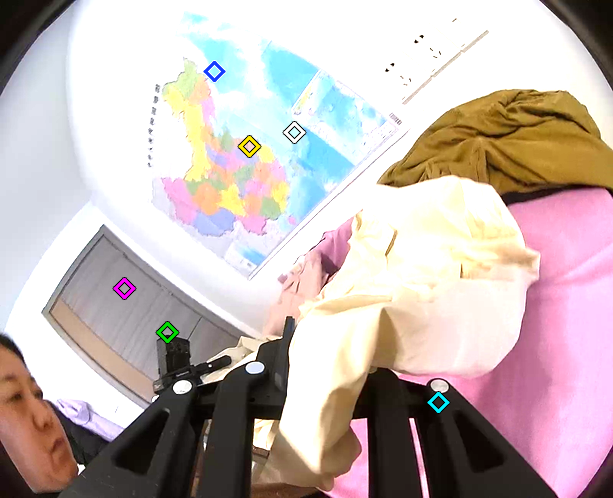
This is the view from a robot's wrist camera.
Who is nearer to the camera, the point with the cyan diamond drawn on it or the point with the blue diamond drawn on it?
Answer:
point with the cyan diamond drawn on it
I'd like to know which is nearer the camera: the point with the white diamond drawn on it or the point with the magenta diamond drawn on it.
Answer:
point with the white diamond drawn on it
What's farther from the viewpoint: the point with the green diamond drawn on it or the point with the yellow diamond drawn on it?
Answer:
point with the green diamond drawn on it
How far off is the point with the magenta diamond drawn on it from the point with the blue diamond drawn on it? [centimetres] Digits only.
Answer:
156.1
